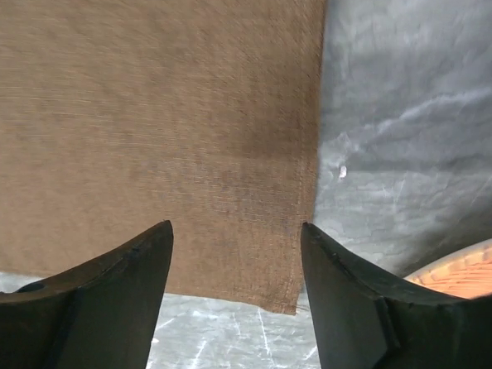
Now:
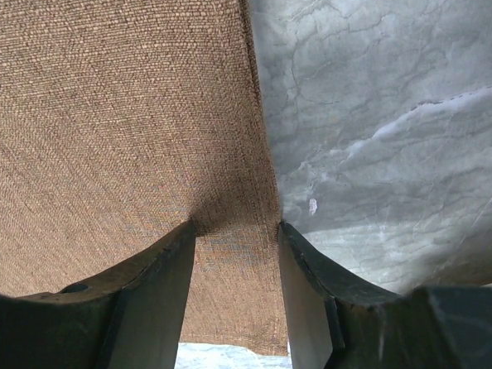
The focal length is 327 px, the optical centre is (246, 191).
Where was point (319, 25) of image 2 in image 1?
[374, 25]
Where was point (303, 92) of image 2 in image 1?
[353, 75]
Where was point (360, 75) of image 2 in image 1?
[398, 67]
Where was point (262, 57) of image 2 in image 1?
[329, 44]
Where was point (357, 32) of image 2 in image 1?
[401, 34]
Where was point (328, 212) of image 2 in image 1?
[354, 180]
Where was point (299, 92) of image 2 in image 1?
[350, 74]
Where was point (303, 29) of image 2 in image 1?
[362, 26]
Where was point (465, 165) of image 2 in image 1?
[468, 151]
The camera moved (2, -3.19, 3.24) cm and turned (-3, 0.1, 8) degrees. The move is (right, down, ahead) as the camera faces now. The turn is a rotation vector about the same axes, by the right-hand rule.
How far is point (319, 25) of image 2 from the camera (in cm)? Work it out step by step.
Match in image 1: (374, 25)
Lens distortion: small
Corrected for the turn = (374, 25) rotated by (3, -0.1, -8) degrees = (351, -14)
Shift in y = -14 − 25 = -39 px
Pixels from centre = -14 − 191 = -205 px
Depth = (focal length × move down − pixels from centre × move ahead) / shift = (327 × (-3.19) − (-205) × 3.24) / (-39) = (-1043.13 − (-664.2)) / (-39) = -378.93 / (-39) = 9.7 cm
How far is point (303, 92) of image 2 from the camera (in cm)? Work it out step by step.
Match in image 1: (353, 75)
Lens distortion: small
Corrected for the turn = (353, 75) rotated by (3, -0.1, -8) degrees = (336, 41)
Shift in y = 41 − 92 = -51 px
Pixels from centre = 41 − 191 = -150 px
Depth = (focal length × move down − pixels from centre × move ahead) / shift = (327 × (-3.19) − (-150) × 3.24) / (-51) = (-1043.13 − (-486)) / (-51) = -557.13 / (-51) = 10.9 cm
